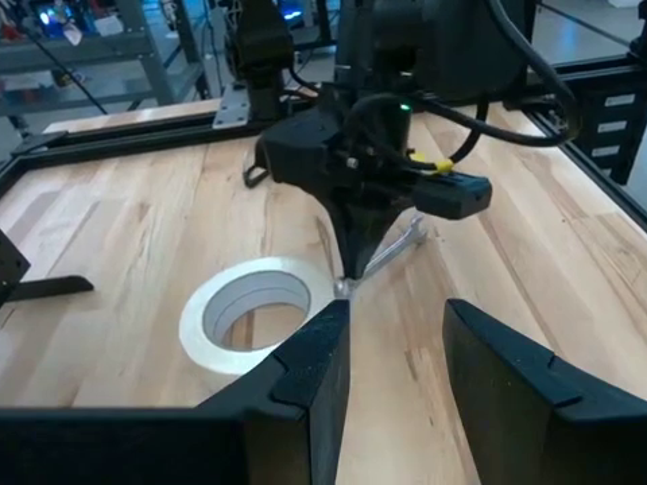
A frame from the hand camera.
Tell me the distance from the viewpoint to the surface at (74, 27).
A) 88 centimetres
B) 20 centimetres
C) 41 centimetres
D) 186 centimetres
D)

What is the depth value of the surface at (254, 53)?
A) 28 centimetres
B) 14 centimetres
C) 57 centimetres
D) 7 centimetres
C)

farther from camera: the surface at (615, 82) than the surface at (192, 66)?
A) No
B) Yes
A)

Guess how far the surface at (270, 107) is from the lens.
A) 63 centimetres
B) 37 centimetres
A)

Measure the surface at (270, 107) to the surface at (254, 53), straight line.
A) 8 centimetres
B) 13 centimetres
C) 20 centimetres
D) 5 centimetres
A)

